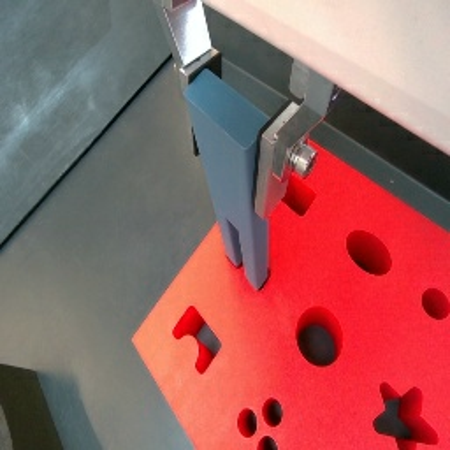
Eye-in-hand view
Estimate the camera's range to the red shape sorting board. Roughly 8.2 inches from the viewpoint.
